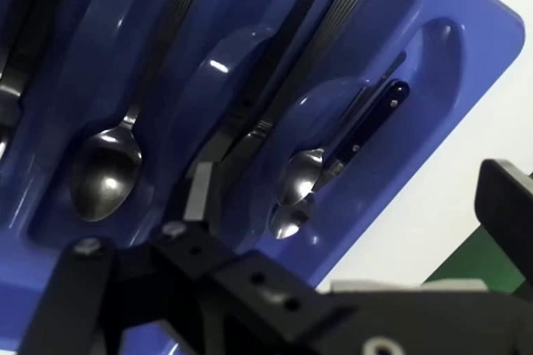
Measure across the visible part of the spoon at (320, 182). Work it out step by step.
True size ≈ 13.9 cm
Endpoints: (272, 234), (408, 89)
Size in pixels = √((408 − 272)² + (234 − 89)²) = 199 px
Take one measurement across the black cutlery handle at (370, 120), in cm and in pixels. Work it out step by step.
True size ≈ 7.1 cm
Endpoints: (335, 160), (405, 83)
Size in pixels = √((405 − 335)² + (160 − 83)²) = 104 px
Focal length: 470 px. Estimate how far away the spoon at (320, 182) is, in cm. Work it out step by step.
Distance from the camera = focal length × true size ÷ size in pixels = 470 × 13.9 ÷ 199 = 32.8 cm
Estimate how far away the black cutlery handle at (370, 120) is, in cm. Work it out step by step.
Distance from the camera = focal length × true size ÷ size in pixels = 470 × 7.1 ÷ 104 = 32.1 cm
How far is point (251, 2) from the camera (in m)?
0.25
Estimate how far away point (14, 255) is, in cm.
27.7
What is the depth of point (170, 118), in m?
0.29
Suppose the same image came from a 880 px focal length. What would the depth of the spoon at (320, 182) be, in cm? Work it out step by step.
Distance from the camera = focal length × true size ÷ size in pixels = 880 × 13.9 ÷ 199 = 61.5 cm
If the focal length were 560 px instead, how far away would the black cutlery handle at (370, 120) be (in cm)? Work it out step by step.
Distance from the camera = focal length × true size ÷ size in pixels = 560 × 7.1 ÷ 104 = 38.2 cm
